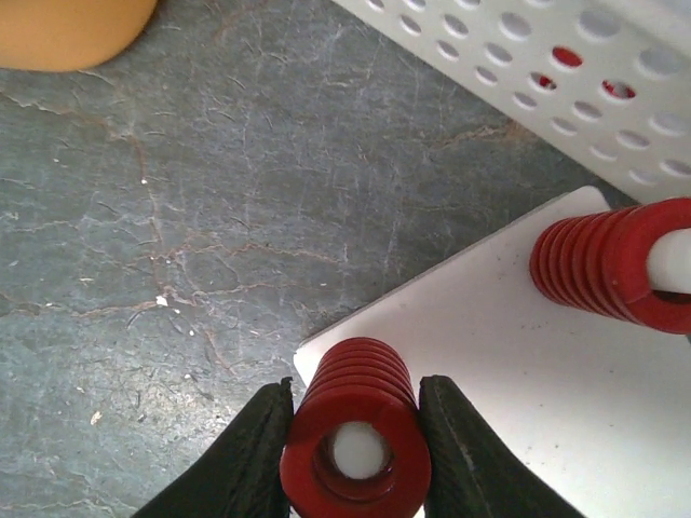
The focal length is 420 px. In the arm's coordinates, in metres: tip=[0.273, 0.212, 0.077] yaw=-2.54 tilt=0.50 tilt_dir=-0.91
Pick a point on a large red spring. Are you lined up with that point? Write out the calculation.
Large red spring: at (361, 383)
Spot straight below the gripper: (346, 401)
Offset right in the picture: about 0.003 m
Offset up in the picture: about 0.005 m
Picture right, in the arm's axes = (cos(yaw), sin(yaw)) = (cos(-2.54), sin(-2.54)) = (-0.824, -0.566)
Picture up, in the arm's axes = (-sin(yaw), cos(yaw)) = (0.566, -0.824)
Move = offset right * picture right + offset up * picture up = 0.003 * (-0.824, -0.566) + 0.005 * (0.566, -0.824) = (0.000, -0.006) m
New position = tip + move = (0.273, 0.212) + (0.000, -0.006) = (0.273, 0.206) m
Distance to move = sqrt(0.000^2 + (-0.006)^2) = 0.006 m
Lined up (within 0.02 m)? 0.006 < 0.02, so yes
